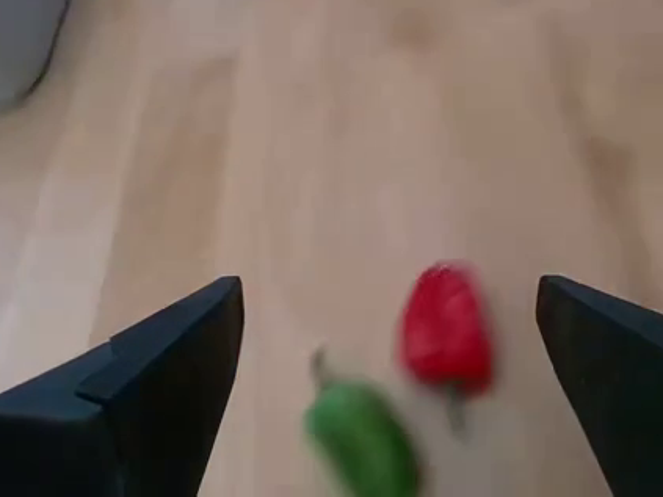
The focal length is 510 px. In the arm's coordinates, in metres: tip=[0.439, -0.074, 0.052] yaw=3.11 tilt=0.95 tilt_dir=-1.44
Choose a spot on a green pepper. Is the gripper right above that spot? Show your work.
Green pepper: pixel (356, 428)
Going straight down, the gripper lands at: (413, 363)
Error right in the picture ≈ -0.016 m
Error up in the picture ≈ -0.017 m
Picture right, in the arm's axes = (cos(yaw), sin(yaw)) = (cos(3.11), sin(3.11)) = (-1.000, 0.032)
Picture up, in the arm's axes = (-sin(yaw), cos(yaw)) = (-0.032, -1.000)
Move = error right · picture right + error up · picture up = -0.016 · (-1.000, 0.032) + (-0.017) · (-0.032, -1.000) = (0.017, 0.016) m
Target = tip + move = (0.439, -0.074) + (0.017, 0.016) = (0.456, -0.058) m
Distance to move = √(0.017² + 0.016²) = 0.023 m
Lined up (within 0.02 m)? 0.023 ≥ 0.02, so no
